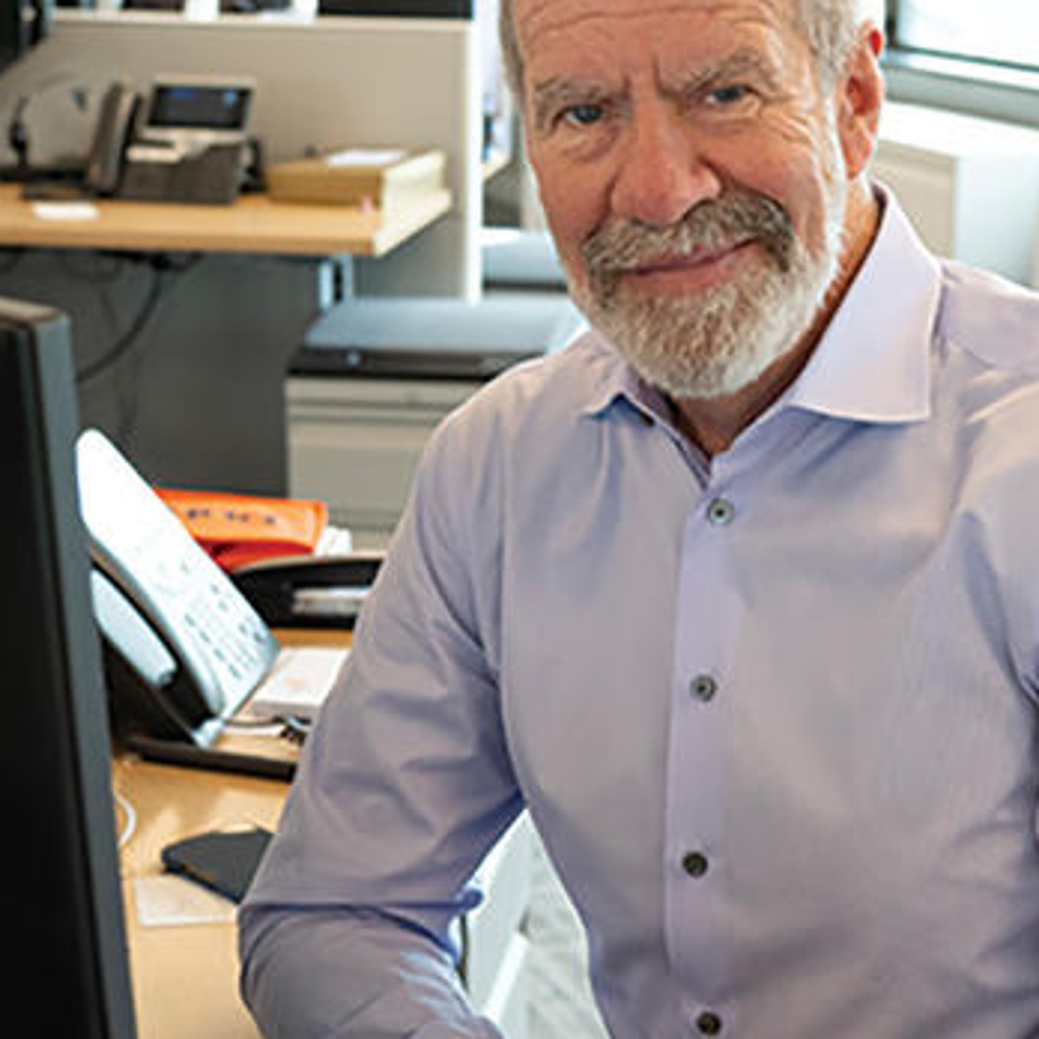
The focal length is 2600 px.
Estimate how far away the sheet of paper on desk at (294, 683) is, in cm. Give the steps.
Endpoints: (239, 714), (348, 649)
Physical size ~ 10.2 cm
Apparent size = sqrt((348 - 239)**2 + (714 - 649)**2) = 127 px
Depth = focal length * physical size / apparent size = 2600 * 10.2 / 127 = 208.8 cm
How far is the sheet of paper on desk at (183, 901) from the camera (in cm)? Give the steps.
Endpoints: (129, 909), (237, 909)
Physical size ~ 6.9 cm
Apparent size = 237 - 129 = 108 px
Depth = focal length * physical size / apparent size = 2600 * 6.9 / 108 = 166.1 cm
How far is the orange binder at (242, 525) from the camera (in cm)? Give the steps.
Endpoints: (167, 506), (328, 516)
Physical size ~ 15.0 cm
Apparent size = sqrt((328 - 167)**2 + (516 - 506)**2) = 161 px
Depth = focal length * physical size / apparent size = 2600 * 15.0 / 161 = 242.2 cm
